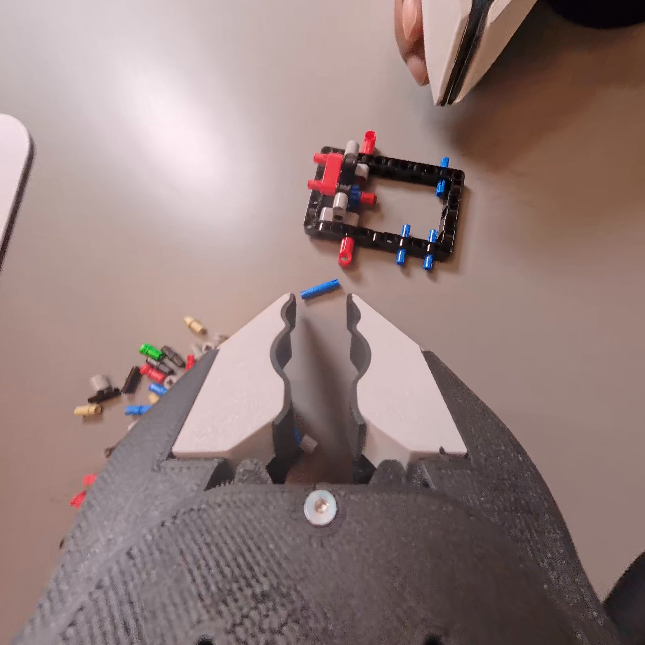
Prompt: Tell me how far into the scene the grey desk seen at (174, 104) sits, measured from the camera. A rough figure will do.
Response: It's about 19 centimetres away.

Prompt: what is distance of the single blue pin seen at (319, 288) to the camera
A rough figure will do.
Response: I'd estimate 16 centimetres.

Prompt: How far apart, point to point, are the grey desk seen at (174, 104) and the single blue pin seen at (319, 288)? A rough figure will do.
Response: That's roughly 17 centimetres.

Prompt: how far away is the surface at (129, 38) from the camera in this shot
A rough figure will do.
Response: Maybe 20 centimetres.

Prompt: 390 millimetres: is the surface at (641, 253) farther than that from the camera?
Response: no

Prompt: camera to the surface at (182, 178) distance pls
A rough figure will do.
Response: Looks like 18 centimetres.

